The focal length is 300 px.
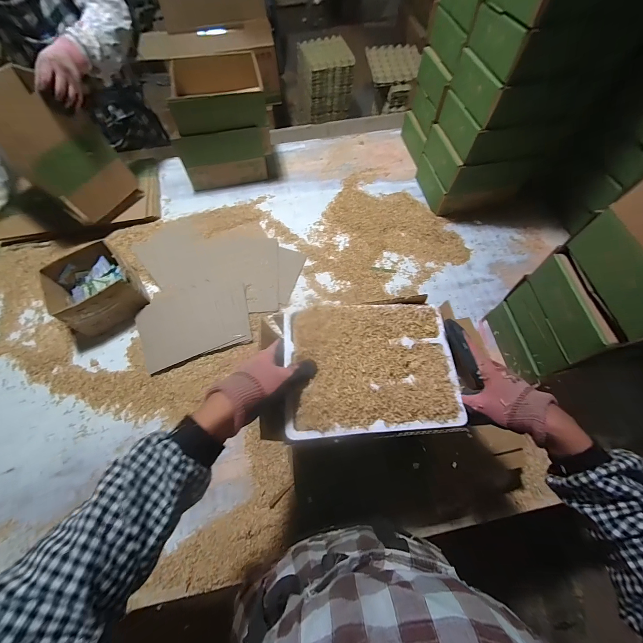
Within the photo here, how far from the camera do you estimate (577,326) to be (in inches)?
21.04

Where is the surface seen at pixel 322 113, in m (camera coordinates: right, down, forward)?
(0.008, -1.441, 2.108)

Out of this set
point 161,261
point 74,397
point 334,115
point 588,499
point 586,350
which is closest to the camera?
point 588,499

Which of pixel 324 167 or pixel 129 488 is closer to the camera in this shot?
pixel 129 488

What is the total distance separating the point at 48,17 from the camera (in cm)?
81.6

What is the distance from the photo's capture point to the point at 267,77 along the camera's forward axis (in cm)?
187.9

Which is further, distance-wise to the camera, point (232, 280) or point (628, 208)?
point (232, 280)

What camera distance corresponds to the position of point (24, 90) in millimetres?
813

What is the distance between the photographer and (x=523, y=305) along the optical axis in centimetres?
65.9

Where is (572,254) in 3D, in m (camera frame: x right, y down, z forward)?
(0.444, -0.119, 0.539)

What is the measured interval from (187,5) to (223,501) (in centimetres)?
260.6

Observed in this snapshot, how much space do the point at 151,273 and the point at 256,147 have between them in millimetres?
485

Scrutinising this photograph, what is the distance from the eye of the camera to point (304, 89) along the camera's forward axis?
6.689 feet

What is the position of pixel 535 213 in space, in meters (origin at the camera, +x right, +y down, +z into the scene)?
(0.674, -0.339, 0.959)

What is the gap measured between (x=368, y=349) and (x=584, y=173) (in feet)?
2.875

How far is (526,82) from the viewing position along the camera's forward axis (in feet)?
2.905

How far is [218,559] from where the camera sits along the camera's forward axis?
1.825 ft

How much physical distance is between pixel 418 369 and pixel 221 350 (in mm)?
513

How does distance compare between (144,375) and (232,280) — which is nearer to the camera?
(144,375)

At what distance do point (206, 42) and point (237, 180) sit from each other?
1.605 metres

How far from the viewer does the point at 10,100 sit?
0.792 meters

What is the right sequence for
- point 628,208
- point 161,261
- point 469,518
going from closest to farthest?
1. point 628,208
2. point 469,518
3. point 161,261

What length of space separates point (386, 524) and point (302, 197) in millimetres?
906
